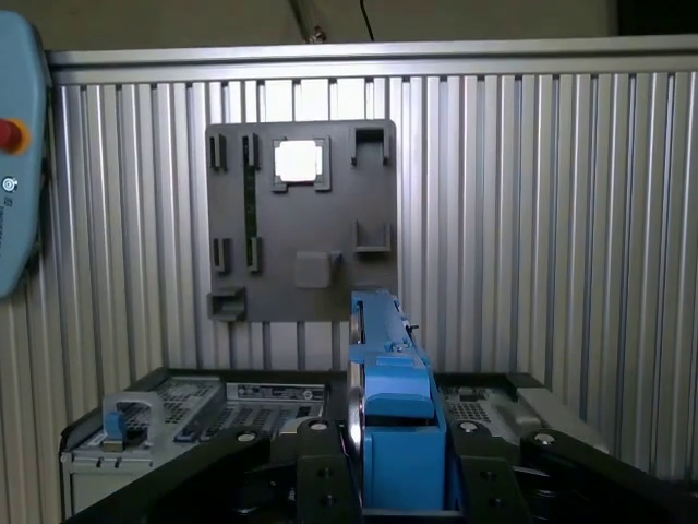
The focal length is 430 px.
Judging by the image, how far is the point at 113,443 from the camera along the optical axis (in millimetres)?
327

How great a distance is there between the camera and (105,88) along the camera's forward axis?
472 millimetres

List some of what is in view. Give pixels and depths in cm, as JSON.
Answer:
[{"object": "disk", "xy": [395, 405], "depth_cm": 11.7}]

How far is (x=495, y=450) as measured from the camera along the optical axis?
0.333 ft

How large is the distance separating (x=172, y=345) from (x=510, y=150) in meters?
0.431

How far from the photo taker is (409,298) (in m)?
0.474

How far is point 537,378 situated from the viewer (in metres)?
0.476

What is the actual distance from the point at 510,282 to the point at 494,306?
0.031 metres

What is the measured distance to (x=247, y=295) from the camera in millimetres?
475

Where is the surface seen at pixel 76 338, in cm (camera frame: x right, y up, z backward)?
(-31.0, -8.1, -48.9)

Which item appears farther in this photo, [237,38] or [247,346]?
[237,38]

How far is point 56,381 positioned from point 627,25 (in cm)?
151.0

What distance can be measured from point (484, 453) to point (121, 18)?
156.4cm

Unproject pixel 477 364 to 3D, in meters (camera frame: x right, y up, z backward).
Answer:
(0.143, -0.106, -0.478)

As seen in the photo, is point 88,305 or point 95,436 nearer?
point 95,436

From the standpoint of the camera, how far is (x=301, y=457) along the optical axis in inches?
3.88

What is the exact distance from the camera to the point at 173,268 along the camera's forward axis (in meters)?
0.481
